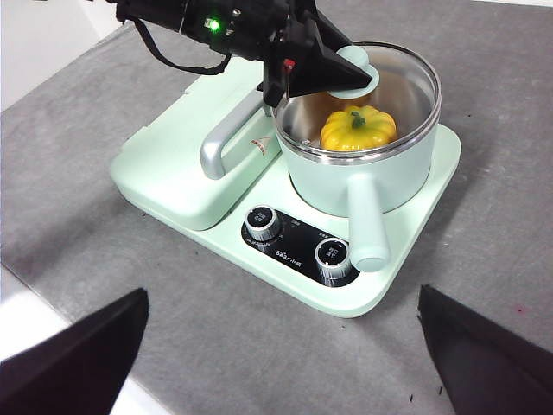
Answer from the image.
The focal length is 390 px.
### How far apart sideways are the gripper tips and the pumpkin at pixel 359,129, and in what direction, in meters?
Right 0.077 m

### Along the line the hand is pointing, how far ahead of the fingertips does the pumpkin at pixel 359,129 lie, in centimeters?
29.5 cm

